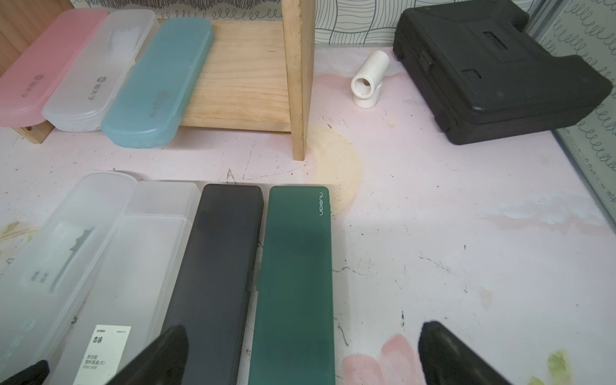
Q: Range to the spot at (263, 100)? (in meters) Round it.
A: about 0.30 meters
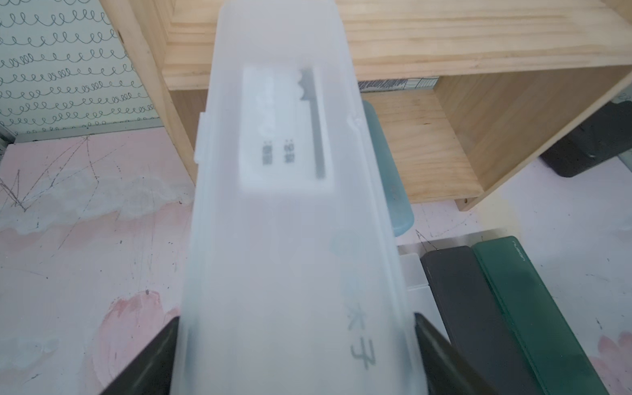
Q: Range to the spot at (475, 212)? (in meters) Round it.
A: about 0.47 meters
